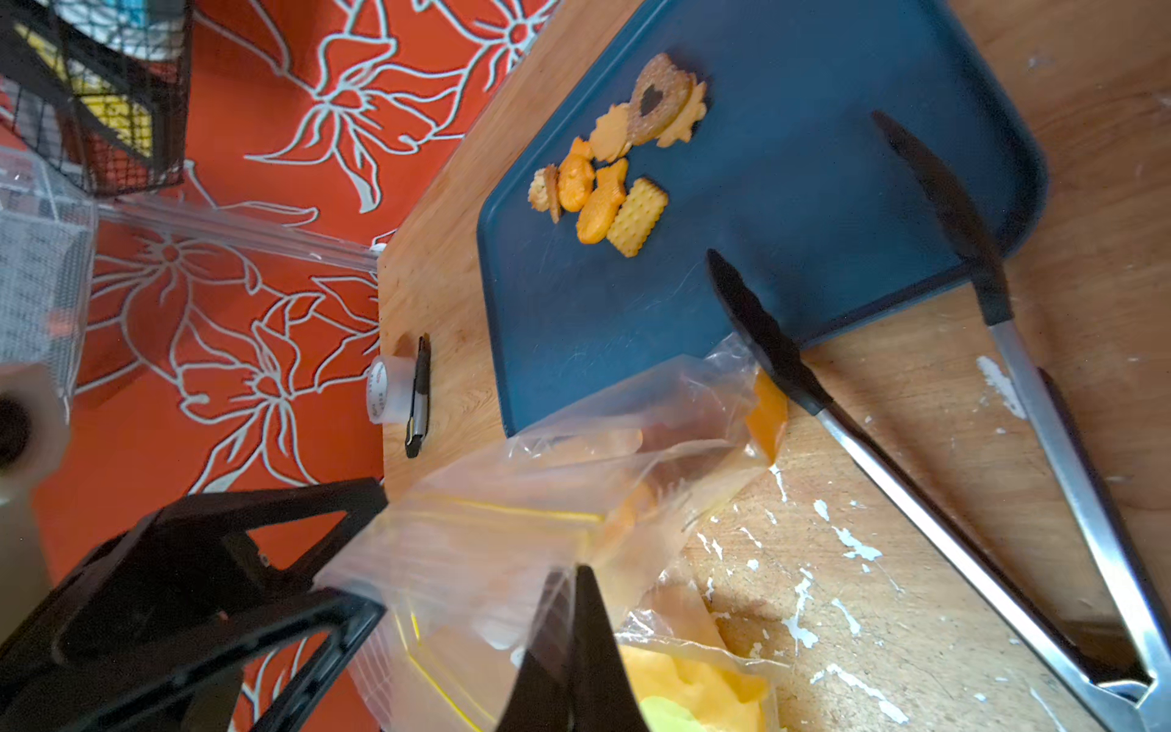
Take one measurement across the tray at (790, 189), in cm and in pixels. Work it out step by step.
Physical size ≈ 42.2 cm
Edges: (479, 247), (1000, 90)
Size in the image = √((1000 - 479)² + (247 - 90)²) = 544 px
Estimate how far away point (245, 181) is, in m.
0.61
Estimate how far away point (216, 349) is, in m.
0.62
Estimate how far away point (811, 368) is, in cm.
22.5
